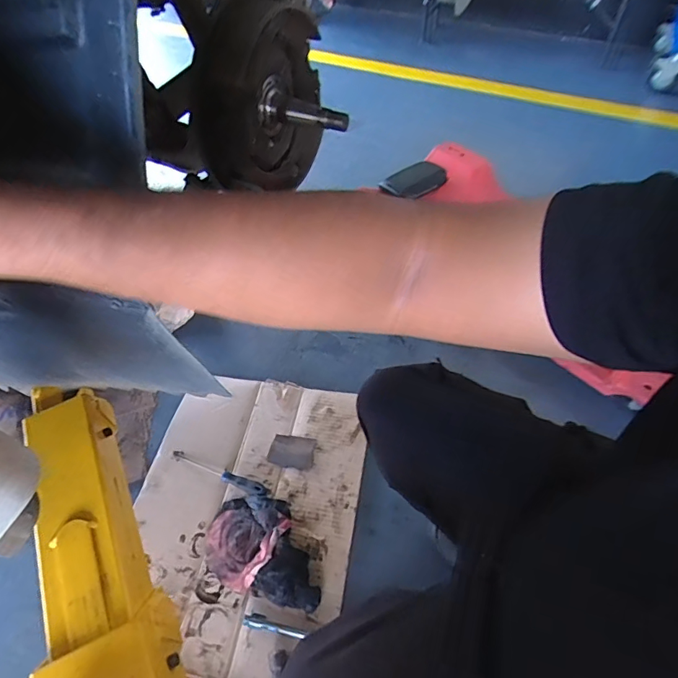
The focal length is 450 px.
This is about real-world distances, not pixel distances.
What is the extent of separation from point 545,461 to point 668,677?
0.245 metres

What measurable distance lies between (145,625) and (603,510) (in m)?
0.542

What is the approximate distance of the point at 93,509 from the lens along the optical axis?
49.6cm

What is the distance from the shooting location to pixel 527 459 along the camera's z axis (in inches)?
23.93

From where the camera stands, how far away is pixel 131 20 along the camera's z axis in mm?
277

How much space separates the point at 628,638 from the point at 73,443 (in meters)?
0.689

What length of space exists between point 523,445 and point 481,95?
6.989ft

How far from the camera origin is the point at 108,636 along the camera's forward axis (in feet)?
1.352

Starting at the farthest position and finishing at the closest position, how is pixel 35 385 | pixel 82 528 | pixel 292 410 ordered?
pixel 292 410 > pixel 35 385 > pixel 82 528

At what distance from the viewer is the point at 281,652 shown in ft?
2.414

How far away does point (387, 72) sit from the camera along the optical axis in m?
2.110

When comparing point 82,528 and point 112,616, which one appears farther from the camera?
point 82,528

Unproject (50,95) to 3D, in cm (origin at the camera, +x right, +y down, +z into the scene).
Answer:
(-19.4, -16.4, 30.1)

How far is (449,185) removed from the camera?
1.543 m

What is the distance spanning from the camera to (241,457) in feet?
3.161

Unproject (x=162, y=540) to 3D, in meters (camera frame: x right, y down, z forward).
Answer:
(-0.341, 0.387, 0.861)

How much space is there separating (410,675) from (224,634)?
414mm

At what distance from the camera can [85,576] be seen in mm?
449

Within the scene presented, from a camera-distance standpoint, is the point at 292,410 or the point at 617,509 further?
the point at 292,410

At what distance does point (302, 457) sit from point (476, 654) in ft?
1.666

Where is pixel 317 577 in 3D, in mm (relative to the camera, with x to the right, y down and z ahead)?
(-39, 434, 815)

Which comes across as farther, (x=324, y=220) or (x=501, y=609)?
(x=501, y=609)

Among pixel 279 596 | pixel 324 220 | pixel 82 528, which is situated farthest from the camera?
pixel 279 596
